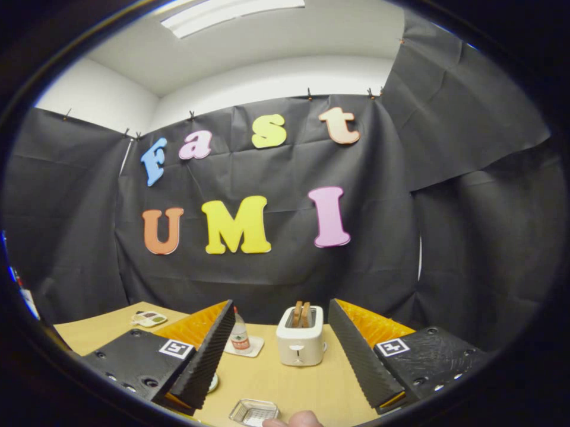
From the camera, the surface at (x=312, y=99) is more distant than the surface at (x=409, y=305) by 28.2 centimeters.
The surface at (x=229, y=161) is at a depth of 93.5 centimeters.
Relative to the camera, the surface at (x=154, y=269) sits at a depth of 88.4 centimeters.
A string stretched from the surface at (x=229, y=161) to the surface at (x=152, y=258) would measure 78.7 centimeters.
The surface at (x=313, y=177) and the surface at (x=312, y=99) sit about 59.4 centimeters from each other.
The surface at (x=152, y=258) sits 90.0 centimeters from the camera.
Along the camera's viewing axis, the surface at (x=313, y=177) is 86.8 centimeters out.
